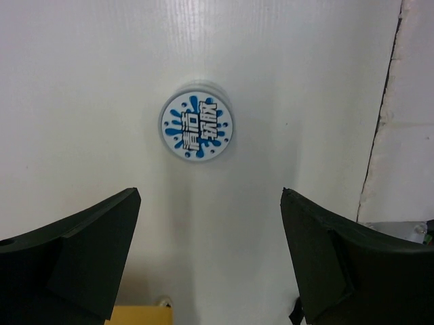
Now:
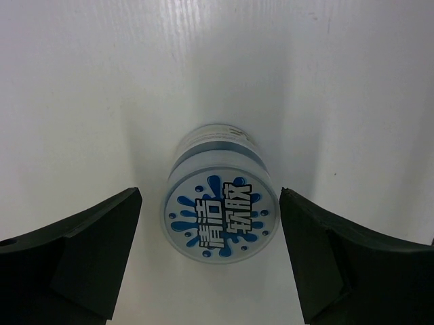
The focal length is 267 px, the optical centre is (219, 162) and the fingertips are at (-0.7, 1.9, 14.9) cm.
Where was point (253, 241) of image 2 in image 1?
[218, 146]
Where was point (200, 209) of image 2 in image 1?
[184, 120]
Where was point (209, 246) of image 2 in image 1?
[189, 149]
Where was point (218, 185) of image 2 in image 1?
[196, 103]
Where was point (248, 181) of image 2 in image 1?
[214, 100]
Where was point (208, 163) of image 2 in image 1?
[190, 89]
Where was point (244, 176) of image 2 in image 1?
[212, 97]
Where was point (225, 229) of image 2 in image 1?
[200, 135]
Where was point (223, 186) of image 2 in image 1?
[199, 103]
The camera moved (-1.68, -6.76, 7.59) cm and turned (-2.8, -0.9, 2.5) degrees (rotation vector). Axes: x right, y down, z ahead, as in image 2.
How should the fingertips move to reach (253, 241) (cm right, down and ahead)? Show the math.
Match in image 1: (218, 146)
Lens distortion: small
With the camera's turn undone = (218, 146) rotated by (2.8, 0.9, -2.5) degrees = (221, 133)
Shift in y = 133 - 241 = -108 px
Pixels from centre = 133 - 162 = -29 px
Depth = (focal length * move down - pixels from centre * move ahead) / shift = (267 * (-6.76) - (-29) * 7.59) / (-108) = (-1804.92 - (-220.11)) / (-108) = -1584.81 / (-108) = 14.7 cm
Right of the camera = (x - centre x) * depth / focal length = (253 - 219) * 14.7 / 267 = 1.9 cm
Down from the camera = (y - centre y) * depth / focal length = (241 - 162) * 14.7 / 267 = 4.3 cm
Offset = (right, down, depth) - fingertips = (1.9, 4.3, 14.7) - (-0.7, 1.9, 14.9) = (2.6, 2.4, -0.2) cm
Between the fingers? maybe
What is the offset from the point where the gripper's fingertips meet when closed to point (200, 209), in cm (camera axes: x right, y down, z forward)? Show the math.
Match in image 1: (184, 120)
Lens distortion: small
With the camera's turn undone = (184, 120) rotated by (2.8, 0.9, -2.5) degrees = (186, 108)
Shift in y = 108 - 209 = -101 px
Pixels from centre = 108 - 162 = -54 px
Depth = (focal length * move down - pixels from centre * move ahead) / shift = (267 * (-6.76) - (-54) * 7.59) / (-101) = (-1804.92 - (-409.86)) / (-101) = -1395.06 / (-101) = 13.8 cm
Right of the camera = (x - centre x) * depth / focal length = (200 - 219) * 13.8 / 267 = -1.0 cm
Down from the camera = (y - centre y) * depth / focal length = (209 - 162) * 13.8 / 267 = 2.4 cm
Offset = (right, down, depth) - fingertips = (-1.0, 2.4, 13.8) - (-0.7, 1.9, 14.9) = (-0.3, 0.5, -1.1) cm
Between the fingers? yes
